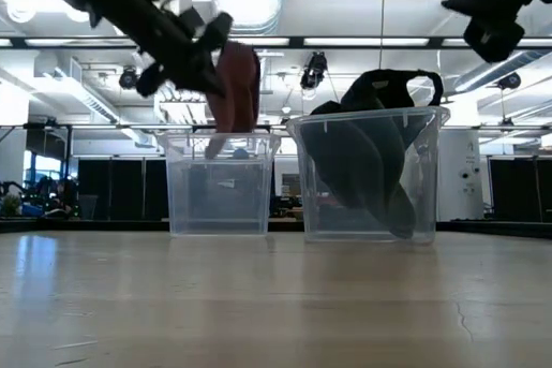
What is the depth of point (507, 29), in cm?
37.2
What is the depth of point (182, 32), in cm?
49.3
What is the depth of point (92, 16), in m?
0.44
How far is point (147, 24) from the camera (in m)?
0.46
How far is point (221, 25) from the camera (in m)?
0.45
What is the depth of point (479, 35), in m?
0.43
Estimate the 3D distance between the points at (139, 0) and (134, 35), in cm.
4.4
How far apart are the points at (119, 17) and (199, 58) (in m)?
0.12
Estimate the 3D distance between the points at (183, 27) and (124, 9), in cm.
9.2
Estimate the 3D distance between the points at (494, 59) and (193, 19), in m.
0.39
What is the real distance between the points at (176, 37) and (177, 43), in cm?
0.8
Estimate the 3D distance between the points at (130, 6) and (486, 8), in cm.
40.5
